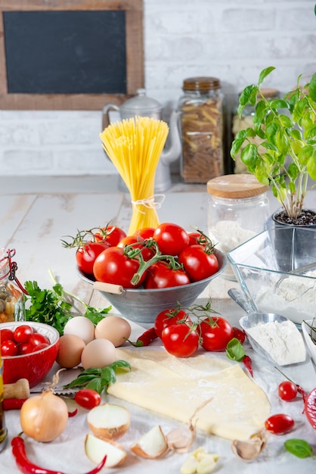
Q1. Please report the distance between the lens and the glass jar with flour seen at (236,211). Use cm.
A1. 214.6 cm, roughly.

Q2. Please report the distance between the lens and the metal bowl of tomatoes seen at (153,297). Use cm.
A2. 182.8 cm, roughly.

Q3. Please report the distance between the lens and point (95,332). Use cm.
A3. 181.1 cm, roughly.

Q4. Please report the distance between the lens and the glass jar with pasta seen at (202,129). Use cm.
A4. 300.5 cm, roughly.

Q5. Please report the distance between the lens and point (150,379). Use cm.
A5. 171.3 cm, roughly.

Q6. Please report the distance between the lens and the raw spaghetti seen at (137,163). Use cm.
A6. 213.9 cm, roughly.

